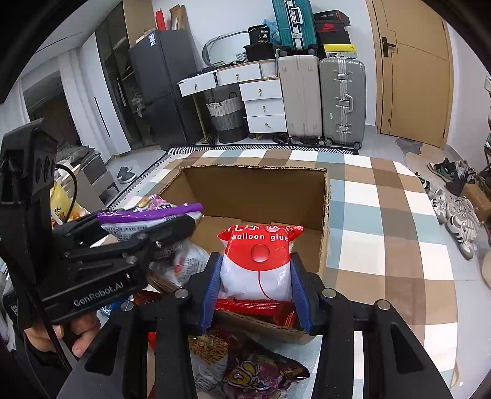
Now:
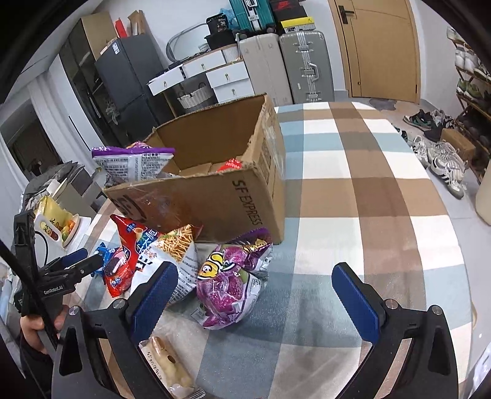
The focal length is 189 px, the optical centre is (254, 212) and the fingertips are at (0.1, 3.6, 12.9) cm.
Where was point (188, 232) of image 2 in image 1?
[223, 348]
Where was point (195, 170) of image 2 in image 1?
[220, 225]
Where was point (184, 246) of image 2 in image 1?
[217, 357]
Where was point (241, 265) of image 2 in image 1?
[276, 388]
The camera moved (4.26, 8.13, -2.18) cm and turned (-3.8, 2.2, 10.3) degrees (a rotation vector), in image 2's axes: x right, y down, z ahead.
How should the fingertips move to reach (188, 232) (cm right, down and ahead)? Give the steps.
Match in image 1: (223, 348)
Lens distortion: too large to triangulate
Depth ~ 14.2 cm
Right of the camera ~ -5.2 cm
Down from the camera ~ 1.6 cm
From the fingertips = (right, down, depth) - fingertips = (-5.2, 1.6, 14.2) - (0.1, 3.6, 12.9) = (-5.3, -2.0, 1.3) cm
Is that point where the fingertips would close? no
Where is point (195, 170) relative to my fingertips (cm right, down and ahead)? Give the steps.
Match in image 1: (220, 225)
Lens distortion: small
With the camera's turn undone = (220, 225) rotated by (3.8, -2.2, -10.3) degrees = (214, 219)
Shift in y = 219 - 170 = 49 px
Pixels from centre = 219 - 212 = 7 px
Depth = (focal length * move down - pixels from centre * move ahead) / shift = (189 * 8.13 - 7 * (-2.18)) / 49 = (1536.57 - (-15.26)) / 49 = 1551.83 / 49 = 31.7 cm
Right of the camera ~ -10.6 cm
Down from the camera ~ -7.6 cm
From the fingertips = (right, down, depth) - fingertips = (-10.6, -7.6, 31.7) - (0.1, 3.6, 12.9) = (-10.7, -11.2, 18.8) cm
Is that point where the fingertips would close? no
